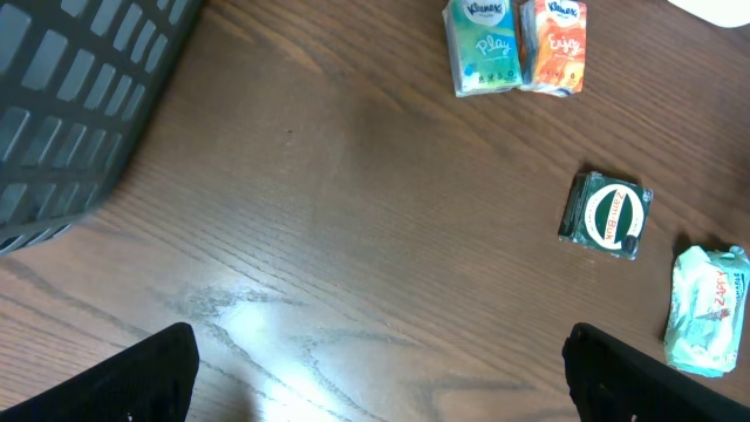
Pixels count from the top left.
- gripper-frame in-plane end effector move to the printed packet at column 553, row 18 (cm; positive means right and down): (+14, -8)
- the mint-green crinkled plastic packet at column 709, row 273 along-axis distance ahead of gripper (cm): 21
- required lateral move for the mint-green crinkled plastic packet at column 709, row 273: right
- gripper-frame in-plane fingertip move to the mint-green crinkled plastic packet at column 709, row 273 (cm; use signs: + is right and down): (+30, +13)
